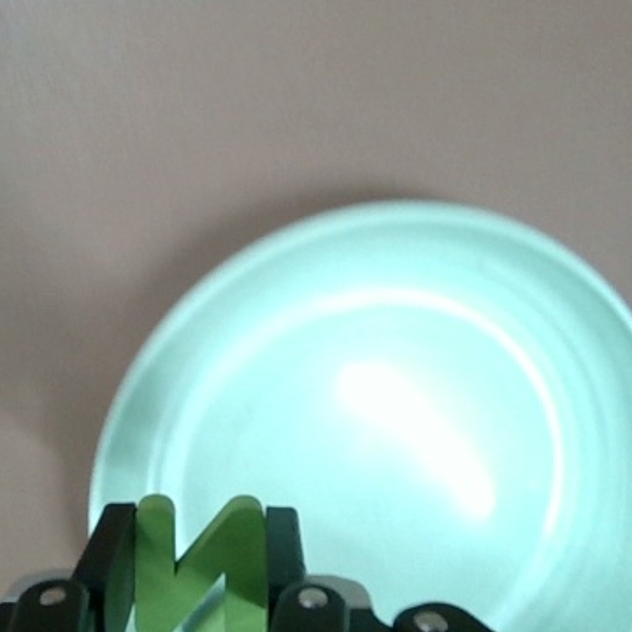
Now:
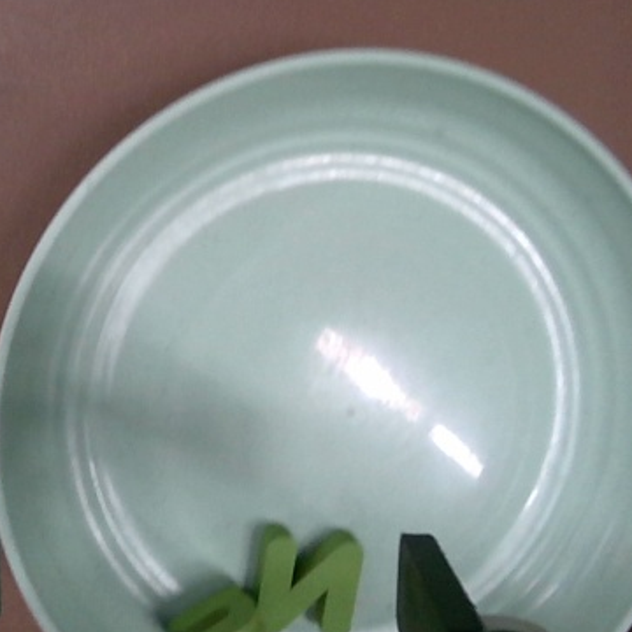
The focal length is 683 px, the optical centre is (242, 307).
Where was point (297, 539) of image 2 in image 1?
hidden
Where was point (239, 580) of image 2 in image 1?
hidden
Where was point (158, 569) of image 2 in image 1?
hidden
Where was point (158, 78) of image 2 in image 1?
[251, 199]
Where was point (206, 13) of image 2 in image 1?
[295, 148]
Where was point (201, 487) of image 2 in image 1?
hidden
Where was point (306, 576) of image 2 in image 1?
hidden
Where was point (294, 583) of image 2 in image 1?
hidden
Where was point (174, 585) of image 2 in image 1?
hidden
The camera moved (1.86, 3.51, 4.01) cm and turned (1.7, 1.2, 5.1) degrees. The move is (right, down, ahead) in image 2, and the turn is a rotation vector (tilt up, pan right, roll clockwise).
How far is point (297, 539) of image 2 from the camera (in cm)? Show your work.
Same point in image 1: hidden, so can't triangulate
Depth by eye ≈ 20.2 cm
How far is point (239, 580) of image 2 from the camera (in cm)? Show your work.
Same point in image 1: hidden, so can't triangulate
Depth by eye ≈ 19.9 cm
